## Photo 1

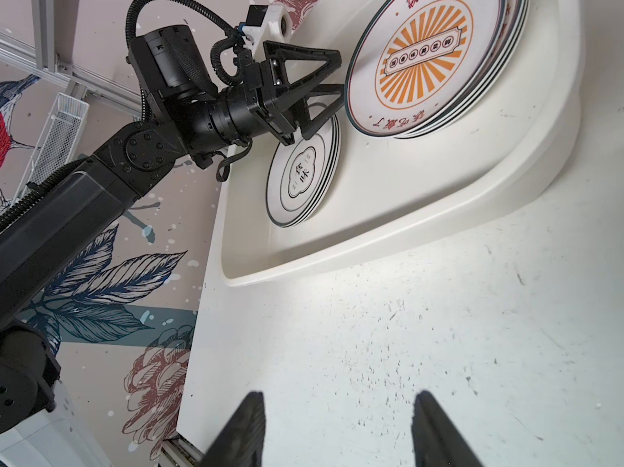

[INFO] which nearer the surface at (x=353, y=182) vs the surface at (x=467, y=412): surface at (x=467, y=412)
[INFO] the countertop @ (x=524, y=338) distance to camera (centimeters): 21
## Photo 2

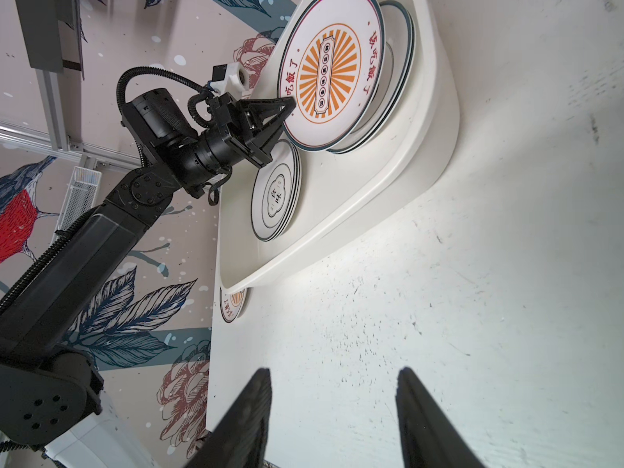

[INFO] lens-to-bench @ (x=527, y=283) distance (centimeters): 18
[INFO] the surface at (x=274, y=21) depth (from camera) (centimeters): 53
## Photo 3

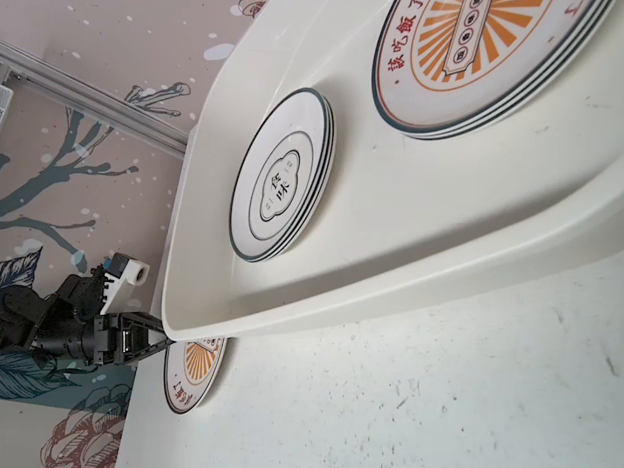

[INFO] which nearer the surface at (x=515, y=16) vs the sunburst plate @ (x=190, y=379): surface at (x=515, y=16)
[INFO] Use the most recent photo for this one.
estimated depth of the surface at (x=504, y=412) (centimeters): 23
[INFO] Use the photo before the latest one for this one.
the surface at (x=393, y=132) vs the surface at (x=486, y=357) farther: surface at (x=393, y=132)
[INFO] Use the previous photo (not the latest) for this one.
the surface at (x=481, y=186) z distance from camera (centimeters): 21
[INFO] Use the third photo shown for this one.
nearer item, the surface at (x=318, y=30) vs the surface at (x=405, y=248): surface at (x=405, y=248)
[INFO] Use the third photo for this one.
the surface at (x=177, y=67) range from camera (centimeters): 78
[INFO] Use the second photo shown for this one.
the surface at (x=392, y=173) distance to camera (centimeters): 18
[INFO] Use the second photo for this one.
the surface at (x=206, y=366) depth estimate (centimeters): 81
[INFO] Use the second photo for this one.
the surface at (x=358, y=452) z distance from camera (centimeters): 28
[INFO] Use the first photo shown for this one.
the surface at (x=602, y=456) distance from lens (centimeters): 17
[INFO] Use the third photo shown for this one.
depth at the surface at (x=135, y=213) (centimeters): 87
